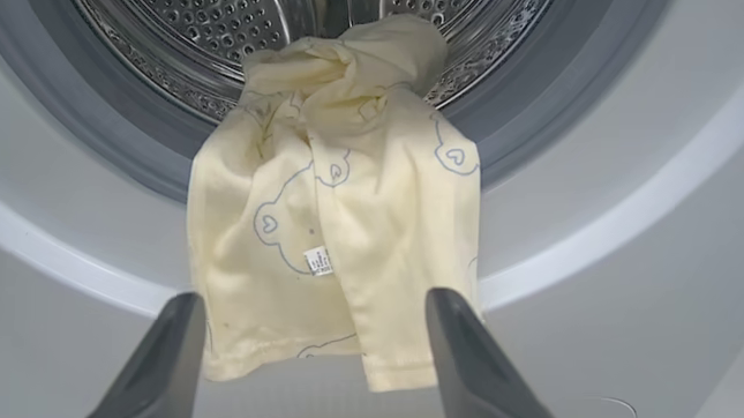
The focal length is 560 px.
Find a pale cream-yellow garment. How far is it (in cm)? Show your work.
Pixel: (335, 208)
Endpoints: (187, 203), (480, 203)
Size in pixels = 480 − 187 = 293 px
Real size ≈ 15.3 cm
Depth = focal length × real size / size in pixels = 560 × 15.3 / 293 = 29.2 cm
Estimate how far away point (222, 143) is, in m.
0.290
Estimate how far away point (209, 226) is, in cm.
30.6
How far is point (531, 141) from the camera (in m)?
0.285
